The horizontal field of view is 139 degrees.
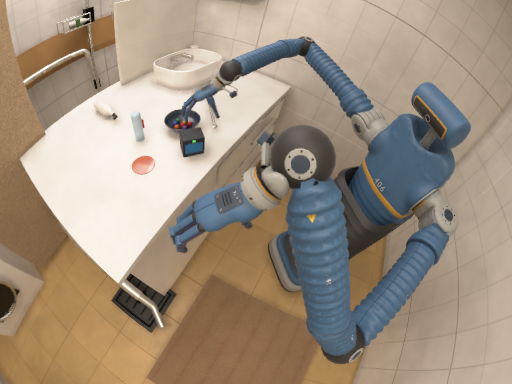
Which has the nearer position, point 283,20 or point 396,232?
point 283,20

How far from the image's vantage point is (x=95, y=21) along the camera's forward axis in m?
1.02

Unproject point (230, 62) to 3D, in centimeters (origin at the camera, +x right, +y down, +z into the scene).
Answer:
(-9.5, -48.3, 68.2)

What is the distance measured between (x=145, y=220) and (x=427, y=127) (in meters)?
1.06

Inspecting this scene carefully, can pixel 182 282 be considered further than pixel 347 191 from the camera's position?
Yes

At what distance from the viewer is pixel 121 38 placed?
2.670ft

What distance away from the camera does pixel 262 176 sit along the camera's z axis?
26.5cm

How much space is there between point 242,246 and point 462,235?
1543mm

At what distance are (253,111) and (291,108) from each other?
0.58 m

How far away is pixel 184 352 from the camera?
960 millimetres

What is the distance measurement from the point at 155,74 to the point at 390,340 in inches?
91.71

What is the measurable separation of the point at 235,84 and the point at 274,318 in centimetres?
156.0

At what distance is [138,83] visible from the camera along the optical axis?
1.10 metres

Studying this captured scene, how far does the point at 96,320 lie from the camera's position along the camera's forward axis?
91.6 centimetres

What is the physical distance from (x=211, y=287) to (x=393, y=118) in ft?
5.58

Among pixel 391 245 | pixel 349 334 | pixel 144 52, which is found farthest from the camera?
pixel 391 245

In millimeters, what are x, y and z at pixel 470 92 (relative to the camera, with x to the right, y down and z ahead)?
(1412, -655, 752)

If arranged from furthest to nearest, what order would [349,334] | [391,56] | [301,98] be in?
[301,98], [391,56], [349,334]

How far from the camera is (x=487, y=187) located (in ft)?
2.45

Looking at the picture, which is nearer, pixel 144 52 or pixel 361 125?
pixel 361 125

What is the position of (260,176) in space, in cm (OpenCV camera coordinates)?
(0.6, -2.0, 27.2)

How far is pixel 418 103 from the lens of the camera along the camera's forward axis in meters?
0.47

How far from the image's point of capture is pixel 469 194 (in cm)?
90.7
